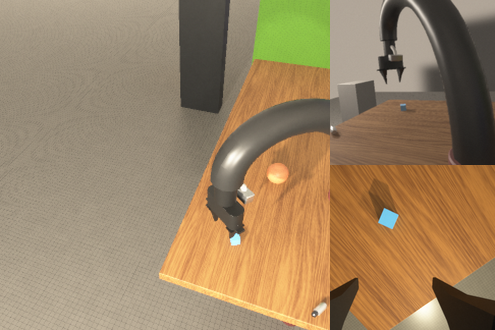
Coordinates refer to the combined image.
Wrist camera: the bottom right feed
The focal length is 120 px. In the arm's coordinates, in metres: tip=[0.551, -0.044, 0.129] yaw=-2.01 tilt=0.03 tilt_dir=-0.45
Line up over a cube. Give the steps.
Cube: pixel (388, 218)
Going straight down, the gripper lands at: (395, 253)
Offset right in the image ~ -0.011 m
Offset up in the image ~ 0.056 m
Image right, in the arm's axes = (cos(yaw), sin(yaw)) = (cos(-2.01), sin(-2.01)) = (-0.425, -0.905)
Image up, in the arm's axes = (-sin(yaw), cos(yaw)) = (0.905, -0.425)
Move = offset right * image right + offset up * image up = -0.011 * (-0.425, -0.905) + 0.056 * (0.905, -0.425) = (0.055, -0.014) m
Target = tip + move = (0.551, -0.044) + (0.055, -0.014) = (0.606, -0.058) m
Distance to move = sqrt(0.055**2 + (-0.014)**2) = 0.057 m
Lined up before the move (within 0.02 m)? 0.057 >= 0.02, so no
